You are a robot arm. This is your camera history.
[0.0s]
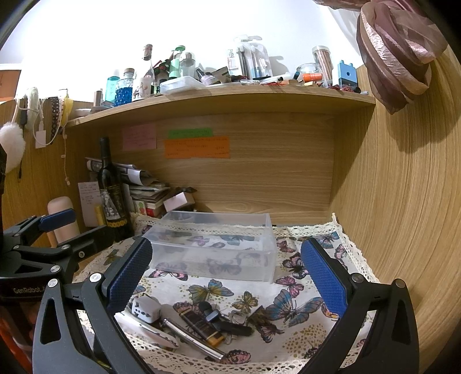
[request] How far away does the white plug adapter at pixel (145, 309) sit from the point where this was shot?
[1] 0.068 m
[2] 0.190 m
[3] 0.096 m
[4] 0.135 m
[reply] 2
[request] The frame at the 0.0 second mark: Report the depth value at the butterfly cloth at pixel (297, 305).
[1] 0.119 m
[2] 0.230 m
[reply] 2
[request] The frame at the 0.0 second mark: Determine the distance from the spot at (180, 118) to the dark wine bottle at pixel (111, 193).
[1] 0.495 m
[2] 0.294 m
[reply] 2
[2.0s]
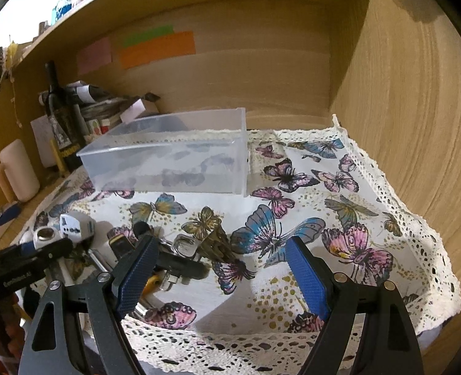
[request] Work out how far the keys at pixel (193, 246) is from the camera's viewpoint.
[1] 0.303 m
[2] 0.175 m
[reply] 2
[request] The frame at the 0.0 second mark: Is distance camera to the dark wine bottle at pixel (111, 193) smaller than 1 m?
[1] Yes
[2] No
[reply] 1
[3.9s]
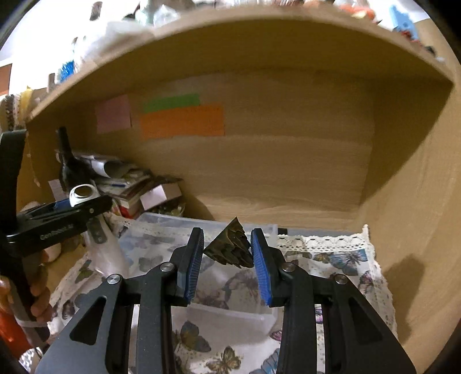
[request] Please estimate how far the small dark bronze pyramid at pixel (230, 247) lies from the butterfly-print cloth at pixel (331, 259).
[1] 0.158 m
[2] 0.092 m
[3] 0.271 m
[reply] 3
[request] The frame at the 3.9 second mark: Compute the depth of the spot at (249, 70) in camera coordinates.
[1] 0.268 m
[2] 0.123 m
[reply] 1
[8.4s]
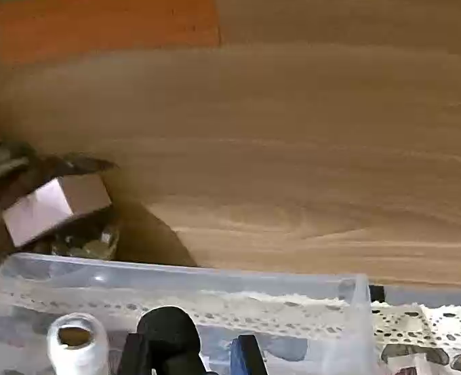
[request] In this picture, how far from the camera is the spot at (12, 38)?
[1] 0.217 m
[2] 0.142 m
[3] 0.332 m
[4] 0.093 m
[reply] 3
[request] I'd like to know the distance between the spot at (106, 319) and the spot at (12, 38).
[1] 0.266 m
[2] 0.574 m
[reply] 1
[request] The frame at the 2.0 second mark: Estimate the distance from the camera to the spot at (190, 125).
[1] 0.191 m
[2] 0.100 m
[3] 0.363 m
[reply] 3
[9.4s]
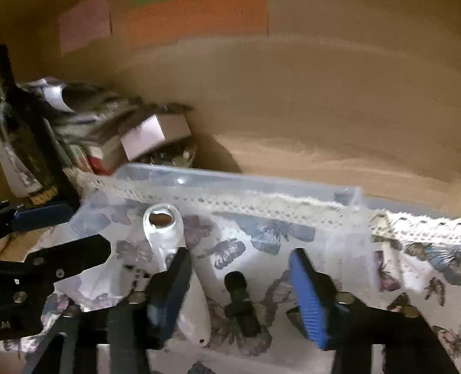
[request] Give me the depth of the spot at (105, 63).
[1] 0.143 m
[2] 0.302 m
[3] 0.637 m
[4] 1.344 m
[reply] 2
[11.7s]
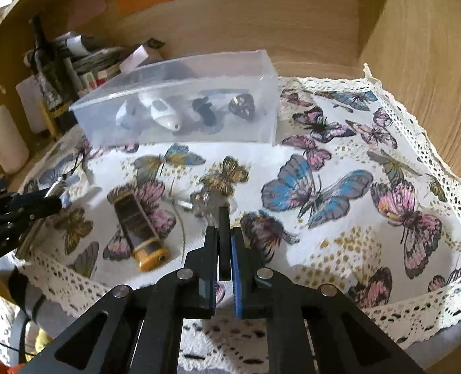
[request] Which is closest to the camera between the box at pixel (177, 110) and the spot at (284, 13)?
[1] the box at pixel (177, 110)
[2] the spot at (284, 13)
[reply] 1
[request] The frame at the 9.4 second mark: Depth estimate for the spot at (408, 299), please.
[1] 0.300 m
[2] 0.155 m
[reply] 2
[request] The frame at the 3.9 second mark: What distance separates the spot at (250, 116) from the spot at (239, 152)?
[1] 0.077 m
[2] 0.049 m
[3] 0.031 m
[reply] 1
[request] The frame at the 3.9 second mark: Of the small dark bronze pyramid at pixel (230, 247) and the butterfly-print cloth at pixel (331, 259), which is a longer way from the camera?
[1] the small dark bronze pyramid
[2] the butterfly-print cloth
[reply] 2
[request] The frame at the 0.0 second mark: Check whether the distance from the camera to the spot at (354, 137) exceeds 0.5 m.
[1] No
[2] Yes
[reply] 1
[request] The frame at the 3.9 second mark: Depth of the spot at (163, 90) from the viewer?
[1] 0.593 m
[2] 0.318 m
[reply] 2
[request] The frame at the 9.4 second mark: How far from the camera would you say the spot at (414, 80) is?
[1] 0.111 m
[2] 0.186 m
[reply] 2
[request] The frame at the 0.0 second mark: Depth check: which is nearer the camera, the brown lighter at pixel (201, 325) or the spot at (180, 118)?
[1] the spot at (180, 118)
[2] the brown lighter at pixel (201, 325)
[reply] 2
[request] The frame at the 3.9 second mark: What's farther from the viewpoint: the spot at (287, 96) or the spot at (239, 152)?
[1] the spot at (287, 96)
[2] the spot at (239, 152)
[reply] 2
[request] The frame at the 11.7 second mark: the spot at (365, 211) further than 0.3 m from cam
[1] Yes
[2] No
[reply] 2
